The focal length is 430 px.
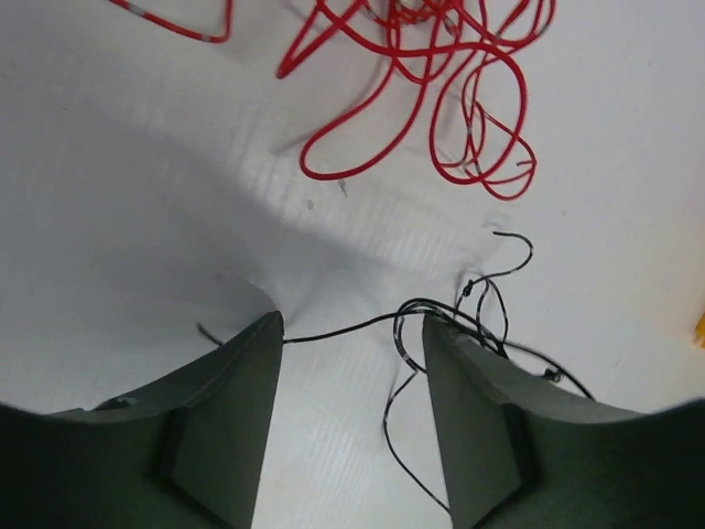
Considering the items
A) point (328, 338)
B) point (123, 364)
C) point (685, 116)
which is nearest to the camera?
point (123, 364)

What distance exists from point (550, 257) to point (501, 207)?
56 millimetres

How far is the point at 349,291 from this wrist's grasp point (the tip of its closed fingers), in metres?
0.015

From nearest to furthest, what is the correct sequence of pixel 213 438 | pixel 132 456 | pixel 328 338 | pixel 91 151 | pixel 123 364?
pixel 132 456 < pixel 213 438 < pixel 91 151 < pixel 123 364 < pixel 328 338

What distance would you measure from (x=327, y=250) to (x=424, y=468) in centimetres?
15.5

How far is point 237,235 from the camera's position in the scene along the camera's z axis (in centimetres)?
12.9

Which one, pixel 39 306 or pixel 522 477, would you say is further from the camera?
pixel 39 306

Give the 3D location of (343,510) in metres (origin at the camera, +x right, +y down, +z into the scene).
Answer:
(-0.006, 0.118, 0.212)

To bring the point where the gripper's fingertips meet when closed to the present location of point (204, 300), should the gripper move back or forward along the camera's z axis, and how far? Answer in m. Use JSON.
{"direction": "back", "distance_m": 0.018}

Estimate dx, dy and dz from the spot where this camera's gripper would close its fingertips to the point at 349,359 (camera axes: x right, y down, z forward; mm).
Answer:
(-1, 18, 25)

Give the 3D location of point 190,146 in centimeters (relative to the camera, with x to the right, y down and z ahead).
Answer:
(-4.3, -3.3, 11.3)

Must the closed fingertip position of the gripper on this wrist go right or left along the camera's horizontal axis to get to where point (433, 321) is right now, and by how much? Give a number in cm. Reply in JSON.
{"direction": "right", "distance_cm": 2.5}

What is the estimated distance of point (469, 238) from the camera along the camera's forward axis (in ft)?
0.610

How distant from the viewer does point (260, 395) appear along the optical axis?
0.119 metres

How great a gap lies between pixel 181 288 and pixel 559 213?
18.0cm

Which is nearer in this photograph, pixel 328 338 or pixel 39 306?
pixel 39 306

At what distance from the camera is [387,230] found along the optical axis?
0.159m

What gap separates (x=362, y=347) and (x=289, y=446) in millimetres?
50

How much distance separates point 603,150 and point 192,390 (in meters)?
0.221

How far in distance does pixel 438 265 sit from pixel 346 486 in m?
0.115

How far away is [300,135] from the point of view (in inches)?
5.04

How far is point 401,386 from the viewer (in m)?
0.199

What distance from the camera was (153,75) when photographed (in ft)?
0.338

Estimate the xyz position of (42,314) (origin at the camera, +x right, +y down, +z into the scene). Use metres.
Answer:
(-0.080, 0.011, 0.109)

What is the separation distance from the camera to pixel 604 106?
0.202 meters

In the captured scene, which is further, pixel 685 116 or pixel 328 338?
pixel 685 116

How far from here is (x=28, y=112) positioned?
0.093m
